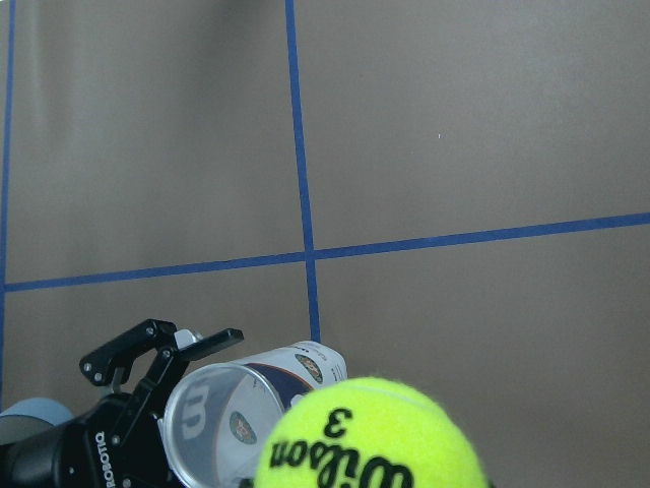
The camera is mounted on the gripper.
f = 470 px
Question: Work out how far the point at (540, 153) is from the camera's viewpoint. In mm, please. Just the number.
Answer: 446

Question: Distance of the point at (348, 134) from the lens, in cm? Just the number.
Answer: 49.0

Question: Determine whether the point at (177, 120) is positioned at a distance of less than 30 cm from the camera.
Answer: no

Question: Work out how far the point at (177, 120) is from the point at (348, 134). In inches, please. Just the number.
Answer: 7.9

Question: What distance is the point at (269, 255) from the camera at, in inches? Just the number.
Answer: 19.5

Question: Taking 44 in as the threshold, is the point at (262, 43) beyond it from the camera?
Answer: no

